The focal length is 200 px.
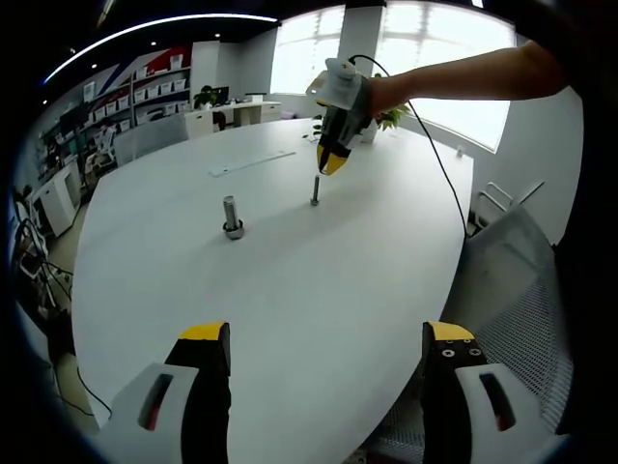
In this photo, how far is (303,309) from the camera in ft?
0.750

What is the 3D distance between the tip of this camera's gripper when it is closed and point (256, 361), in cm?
11.2

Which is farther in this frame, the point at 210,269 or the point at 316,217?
the point at 316,217

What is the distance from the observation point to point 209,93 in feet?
6.824

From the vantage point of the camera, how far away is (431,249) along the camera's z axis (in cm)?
33.9

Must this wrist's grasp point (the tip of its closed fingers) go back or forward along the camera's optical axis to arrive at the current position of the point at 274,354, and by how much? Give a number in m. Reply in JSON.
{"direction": "forward", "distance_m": 0.067}

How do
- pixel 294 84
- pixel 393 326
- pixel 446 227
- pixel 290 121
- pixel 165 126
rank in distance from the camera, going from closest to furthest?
pixel 393 326, pixel 446 227, pixel 165 126, pixel 290 121, pixel 294 84

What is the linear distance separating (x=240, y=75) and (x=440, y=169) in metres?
4.988

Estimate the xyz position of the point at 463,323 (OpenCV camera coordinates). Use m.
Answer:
(0.204, 0.123, 0.220)

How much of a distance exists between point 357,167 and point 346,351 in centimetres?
54.1

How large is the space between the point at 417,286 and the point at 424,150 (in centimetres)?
111.8

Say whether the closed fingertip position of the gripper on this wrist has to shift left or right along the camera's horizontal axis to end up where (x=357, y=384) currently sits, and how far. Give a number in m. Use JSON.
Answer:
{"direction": "right", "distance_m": 0.034}

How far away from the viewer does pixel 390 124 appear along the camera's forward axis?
87.5 cm

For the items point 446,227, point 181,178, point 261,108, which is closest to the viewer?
point 446,227

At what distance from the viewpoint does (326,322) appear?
21.9 cm

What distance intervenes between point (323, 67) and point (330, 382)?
368.1cm

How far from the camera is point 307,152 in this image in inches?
26.58

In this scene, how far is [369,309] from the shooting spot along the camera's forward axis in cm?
23.6

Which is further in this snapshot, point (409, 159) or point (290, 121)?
point (290, 121)

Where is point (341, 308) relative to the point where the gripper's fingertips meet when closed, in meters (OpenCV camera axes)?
(0.022, 0.028, 0.119)

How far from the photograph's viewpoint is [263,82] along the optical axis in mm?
3229

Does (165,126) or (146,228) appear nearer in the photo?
(146,228)

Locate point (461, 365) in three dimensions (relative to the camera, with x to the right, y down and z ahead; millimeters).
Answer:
(60, 54, 58)

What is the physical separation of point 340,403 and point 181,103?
15.911ft

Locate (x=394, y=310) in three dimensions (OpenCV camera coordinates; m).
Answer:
(0.095, 0.094, 0.237)

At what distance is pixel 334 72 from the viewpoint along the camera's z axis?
0.665 ft

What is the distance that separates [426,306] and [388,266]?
85mm
